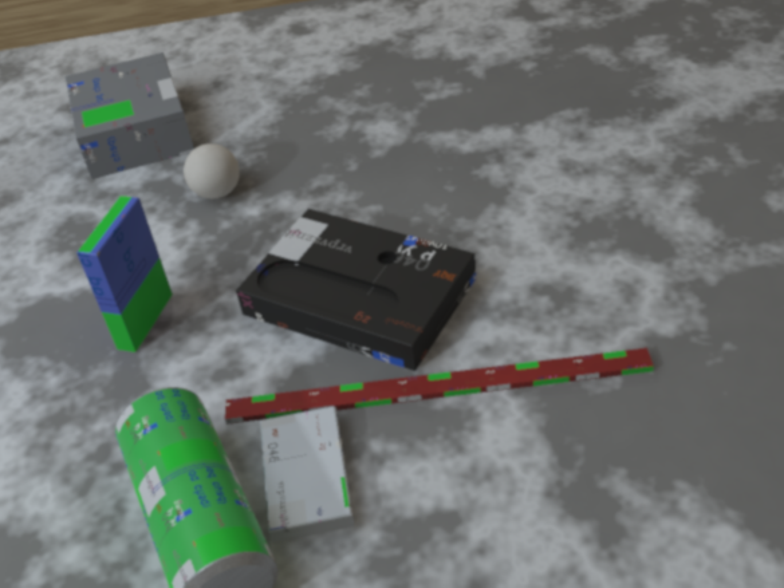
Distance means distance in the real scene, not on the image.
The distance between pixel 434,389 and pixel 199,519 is 17.4 cm.
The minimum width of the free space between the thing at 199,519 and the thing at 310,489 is 0.8 cm.
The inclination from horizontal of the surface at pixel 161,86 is 0 degrees.
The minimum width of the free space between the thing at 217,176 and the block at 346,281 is 7.8 cm.
